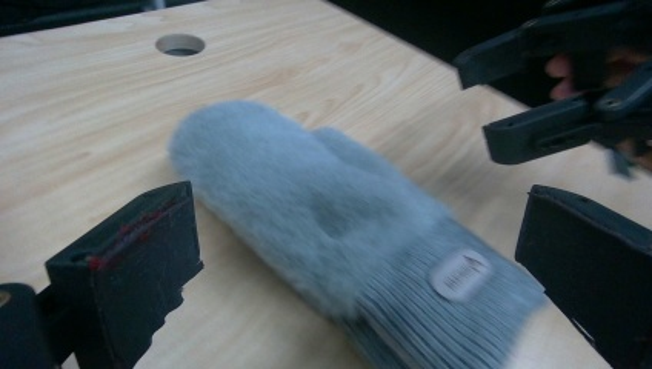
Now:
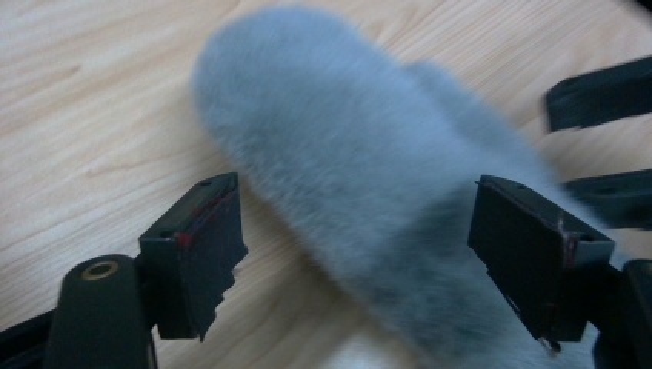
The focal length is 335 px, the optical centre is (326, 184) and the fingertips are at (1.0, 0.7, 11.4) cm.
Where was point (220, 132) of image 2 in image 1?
[184, 170]
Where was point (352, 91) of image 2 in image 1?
[268, 138]
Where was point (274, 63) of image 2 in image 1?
[218, 128]
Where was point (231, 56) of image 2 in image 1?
[192, 127]
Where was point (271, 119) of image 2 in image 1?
[215, 157]
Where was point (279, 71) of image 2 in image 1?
[221, 132]
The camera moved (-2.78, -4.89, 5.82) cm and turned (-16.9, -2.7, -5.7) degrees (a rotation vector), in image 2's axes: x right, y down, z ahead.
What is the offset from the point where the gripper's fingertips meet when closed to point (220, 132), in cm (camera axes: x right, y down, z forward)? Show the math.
Match in image 1: (184, 170)
Lens distortion: small
Without the rotation = (184, 170) rotated by (16.9, 2.7, 5.7) degrees = (201, 54)
Parallax in y = 54 − 132 = -78 px
Pixels from centre = 54 − 184 = -130 px
Depth = (focal length × move down − pixels from centre × move ahead) ÷ parallax = (335 × (-4.89) − (-130) × 5.82) ÷ (-78) = (-1638.15 − (-756.6)) ÷ (-78) = -881.55 ÷ (-78) = 11.3 cm
Right of the camera = (x − centre x) × depth ÷ focal length = (220 − 326) × 11.3 ÷ 335 = -3.6 cm
Down from the camera = (y − centre y) × depth ÷ focal length = (132 − 184) × 11.3 ÷ 335 = -1.8 cm
From the fingertips = (right, down, depth) − fingertips = (-3.6, -1.8, 11.3) − (1.0, 0.7, 11.4) = (-4.6, -2.5, -0.1) cm
Would closing now pinch that exact spot? no
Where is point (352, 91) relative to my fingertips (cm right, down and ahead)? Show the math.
Match in image 1: (268, 138)
Lens distortion: small
Without the rotation = (268, 138) rotated by (16.9, 2.7, 5.7) degrees = (290, 25)
Parallax in y = 25 − 91 = -66 px
Pixels from centre = 25 − 184 = -159 px
Depth = (focal length × move down − pixels from centre × move ahead) ÷ parallax = (335 × (-4.89) − (-159) × 5.82) ÷ (-66) = (-1638.15 − (-925.38)) ÷ (-66) = -712.77 ÷ (-66) = 10.8 cm
Right of the camera = (x − centre x) × depth ÷ focal length = (352 − 326) × 10.8 ÷ 335 = 0.8 cm
Down from the camera = (y − centre y) × depth ÷ focal length = (91 − 184) × 10.8 ÷ 335 = -3.0 cm
From the fingertips = (right, down, depth) − fingertips = (0.8, -3.0, 10.8) − (1.0, 0.7, 11.4) = (-0.2, -3.7, -0.6) cm
Would closing now pinch that exact spot? no
